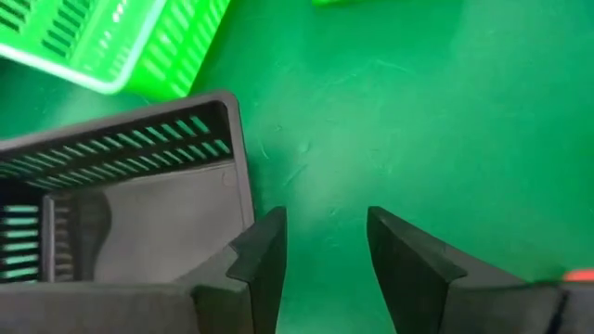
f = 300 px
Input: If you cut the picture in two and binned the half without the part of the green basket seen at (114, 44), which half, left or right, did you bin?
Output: Right.
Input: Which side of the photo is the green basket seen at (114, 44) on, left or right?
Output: Left.
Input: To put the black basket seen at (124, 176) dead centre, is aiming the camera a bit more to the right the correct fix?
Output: No.
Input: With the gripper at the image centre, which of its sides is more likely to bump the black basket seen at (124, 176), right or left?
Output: Left.
